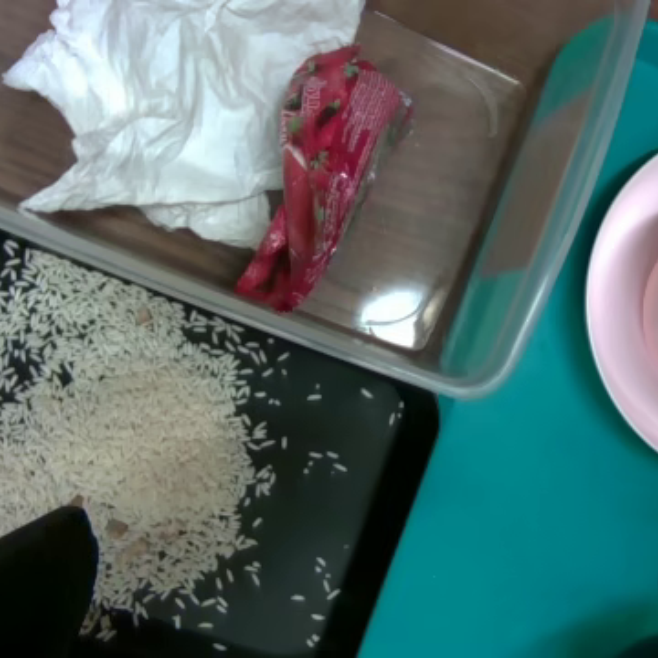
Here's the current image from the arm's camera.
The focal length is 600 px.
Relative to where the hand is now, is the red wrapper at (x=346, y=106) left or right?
Left.
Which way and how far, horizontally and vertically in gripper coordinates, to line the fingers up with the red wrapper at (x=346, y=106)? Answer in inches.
The alignment correction needed for the red wrapper at (x=346, y=106) in the gripper's frame is 0.6 inches to the left and 1.8 inches up.
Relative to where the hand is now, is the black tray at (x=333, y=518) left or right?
Left.
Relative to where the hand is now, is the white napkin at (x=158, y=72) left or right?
Left.
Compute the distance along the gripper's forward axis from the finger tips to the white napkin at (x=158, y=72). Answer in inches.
Something like 8.4 inches.
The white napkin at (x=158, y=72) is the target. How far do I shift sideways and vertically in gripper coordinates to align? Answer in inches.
It's 3.9 inches to the left and 2.4 inches up.
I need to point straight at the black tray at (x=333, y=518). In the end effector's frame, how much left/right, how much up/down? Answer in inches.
In the gripper's frame, pointing the fingers straight at the black tray at (x=333, y=518) calls for a shift of 0.9 inches to the left and 5.7 inches down.
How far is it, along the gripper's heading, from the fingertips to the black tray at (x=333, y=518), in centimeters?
Close to 15.7 centimeters.
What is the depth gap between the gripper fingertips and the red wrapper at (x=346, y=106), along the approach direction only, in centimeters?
Approximately 20.7 centimeters.
